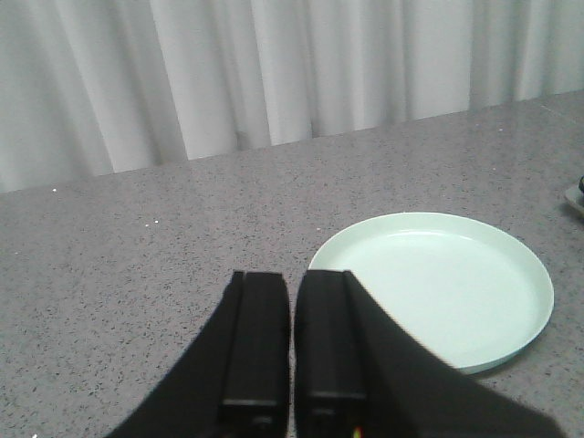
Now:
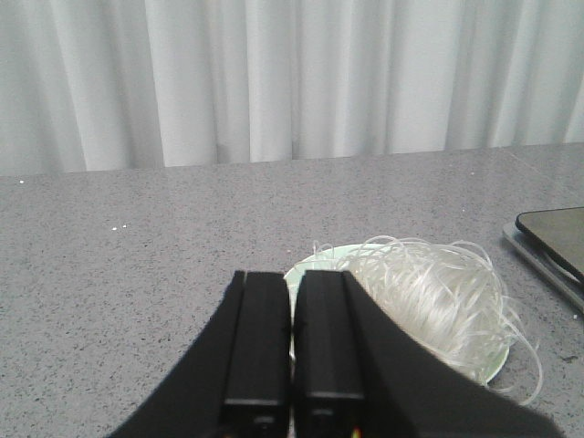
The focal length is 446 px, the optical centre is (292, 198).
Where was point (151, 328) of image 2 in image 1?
[192, 316]
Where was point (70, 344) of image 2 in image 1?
[116, 339]
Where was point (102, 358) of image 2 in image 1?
[148, 349]
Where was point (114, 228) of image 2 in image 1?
[147, 225]
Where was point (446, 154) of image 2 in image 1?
[471, 114]
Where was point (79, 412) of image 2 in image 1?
[132, 402]
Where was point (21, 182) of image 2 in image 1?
[54, 190]
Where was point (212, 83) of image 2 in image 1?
[224, 71]
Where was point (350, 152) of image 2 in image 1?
[371, 123]
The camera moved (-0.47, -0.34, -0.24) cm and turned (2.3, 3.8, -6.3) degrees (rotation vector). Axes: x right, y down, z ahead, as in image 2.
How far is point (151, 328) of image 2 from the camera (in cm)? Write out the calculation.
Same point in image 1: (192, 316)
Lens distortion: small
With the camera's turn undone = (192, 316) rotated by (-2.3, -3.8, 6.3) degrees = (145, 324)
Disparity in x = 145 - 151 = -6 px, too small to triangulate
Depth ≈ 37.7 cm
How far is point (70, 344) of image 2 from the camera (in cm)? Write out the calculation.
Same point in image 1: (116, 339)
Lens distortion: small
With the camera's turn undone = (116, 339) rotated by (-2.3, -3.8, 6.3) degrees = (62, 341)
Disparity in x = 62 - 70 = -8 px, too small to triangulate
Depth ≈ 36.2 cm
